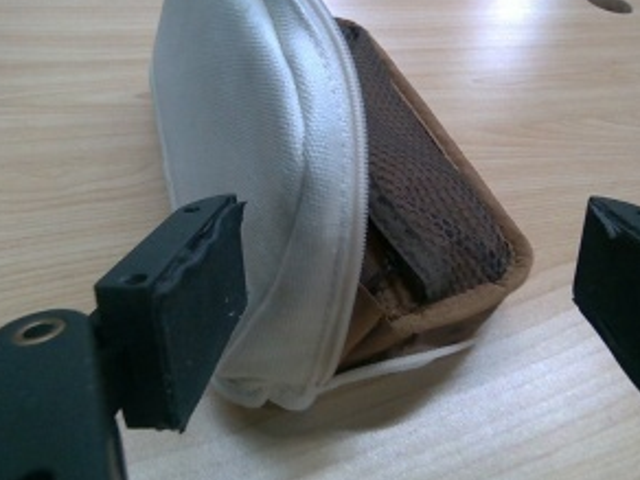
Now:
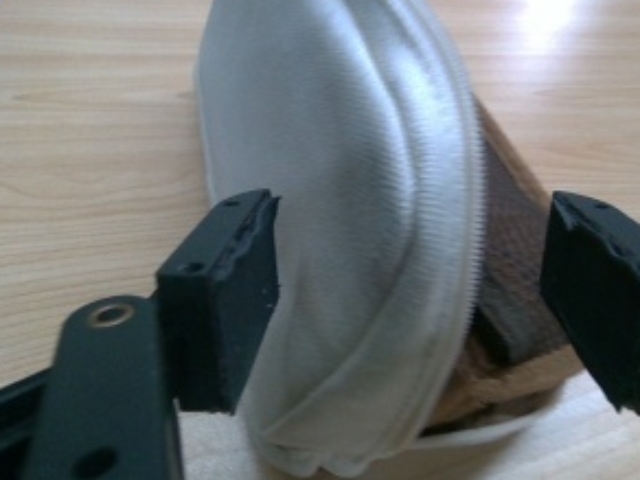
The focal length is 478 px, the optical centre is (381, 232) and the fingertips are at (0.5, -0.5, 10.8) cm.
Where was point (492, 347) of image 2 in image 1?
[413, 288]
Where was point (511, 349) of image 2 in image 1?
[427, 287]
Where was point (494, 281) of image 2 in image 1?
[413, 233]
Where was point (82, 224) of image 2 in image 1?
[49, 214]
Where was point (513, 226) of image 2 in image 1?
[431, 187]
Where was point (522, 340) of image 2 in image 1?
[436, 279]
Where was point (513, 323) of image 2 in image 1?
[428, 265]
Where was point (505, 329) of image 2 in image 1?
[421, 271]
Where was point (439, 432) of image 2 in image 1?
[370, 362]
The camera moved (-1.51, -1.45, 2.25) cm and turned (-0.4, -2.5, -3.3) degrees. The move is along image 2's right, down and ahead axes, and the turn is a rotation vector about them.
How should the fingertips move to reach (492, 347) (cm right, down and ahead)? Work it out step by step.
In image 1: (413, 288)
Lens distortion: small
Without the rotation = (413, 288) rotated by (0.4, 2.5, 3.3) degrees = (431, 287)
Shift in x = 431 - 492 = -61 px
Pixels from centre = 431 - 381 = 50 px
Depth = (focal length · move right - pixels from centre · move ahead) / shift = (478 · (-1.51) - 50 · 2.25) / (-61) = (-721.78 - 112.5) / (-61) = -834.28 / (-61) = 13.7 cm
Right of the camera = (x - centre x) · depth / focal length = (492 - 381) · 13.7 / 478 = 3.2 cm
Down from the camera = (y - centre y) · depth / focal length = (347 - 232) · 13.7 / 478 = 3.3 cm
From the fingertips = (right, down, depth) - fingertips = (3.2, 3.3, 13.7) - (0.5, -0.5, 10.8) = (2.7, 3.8, 2.9) cm
Would closing now pinch that exact spot? no
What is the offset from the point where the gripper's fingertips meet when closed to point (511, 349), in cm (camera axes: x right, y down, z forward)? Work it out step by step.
In image 1: (427, 287)
Lens distortion: small
Without the rotation = (427, 287) rotated by (0.4, 2.5, 3.3) degrees = (445, 287)
Shift in x = 445 - 511 = -66 px
Pixels from centre = 445 - 381 = 64 px
Depth = (focal length · move right - pixels from centre · move ahead) / shift = (478 · (-1.51) - 64 · 2.25) / (-66) = (-721.78 - 144) / (-66) = -865.78 / (-66) = 13.1 cm
Right of the camera = (x - centre x) · depth / focal length = (511 - 381) · 13.1 / 478 = 3.6 cm
Down from the camera = (y - centre y) · depth / focal length = (349 - 232) · 13.1 / 478 = 3.2 cm
From the fingertips = (right, down, depth) - fingertips = (3.6, 3.2, 13.1) - (0.5, -0.5, 10.8) = (3.1, 3.7, 2.3) cm
Would closing now pinch that exact spot? no
